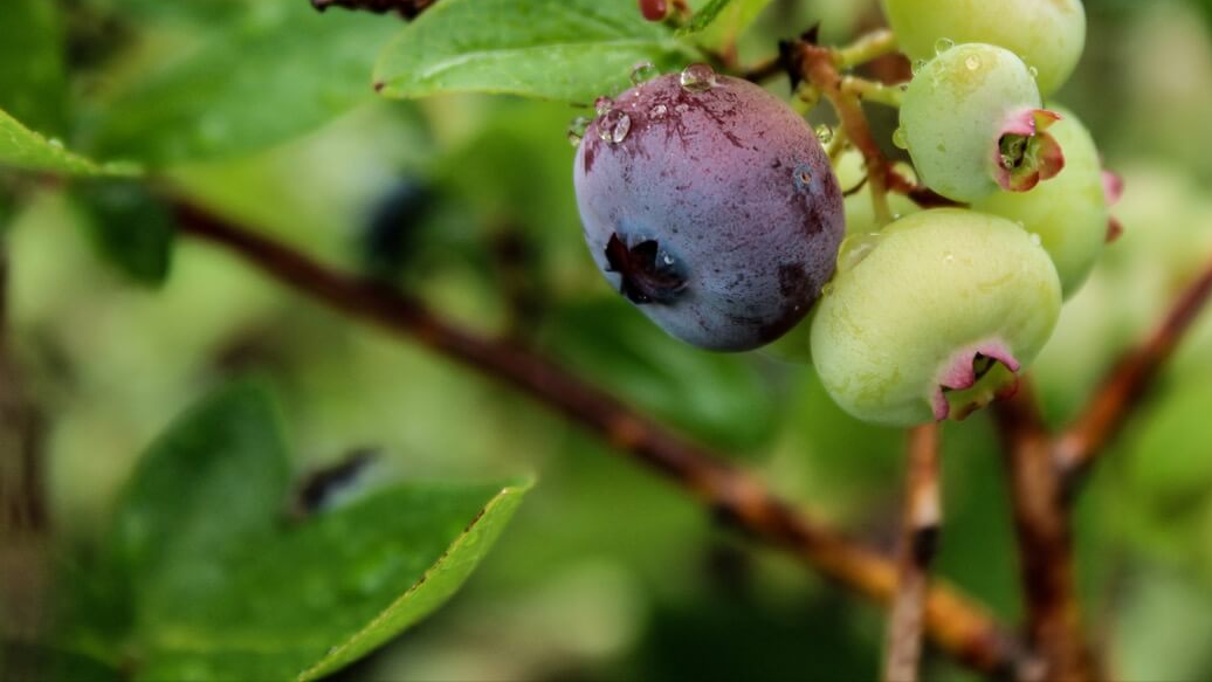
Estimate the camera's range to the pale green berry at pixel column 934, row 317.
Around 0.103 metres.
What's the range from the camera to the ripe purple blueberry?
Its depth is about 0.101 metres.
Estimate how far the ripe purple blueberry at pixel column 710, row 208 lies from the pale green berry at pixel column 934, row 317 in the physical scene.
About 0.013 metres.
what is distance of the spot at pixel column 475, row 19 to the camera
Estimated at 0.108 metres.
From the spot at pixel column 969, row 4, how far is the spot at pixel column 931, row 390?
It's about 0.020 metres.
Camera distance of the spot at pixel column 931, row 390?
0.106 metres.
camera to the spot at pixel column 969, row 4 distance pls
Approximately 0.107 metres.
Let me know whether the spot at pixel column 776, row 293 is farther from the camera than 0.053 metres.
yes
